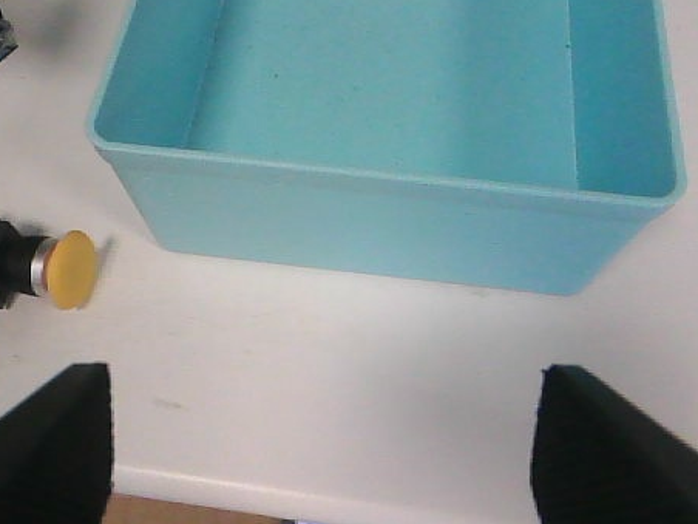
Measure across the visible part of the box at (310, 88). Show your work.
True size ≈ 24.0 cm
Edge pixels: (104, 88), (670, 88)
Apparent size = 670 − 104 = 566 px
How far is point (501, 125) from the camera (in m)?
0.437
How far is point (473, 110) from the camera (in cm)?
44.2
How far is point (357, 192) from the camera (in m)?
0.313
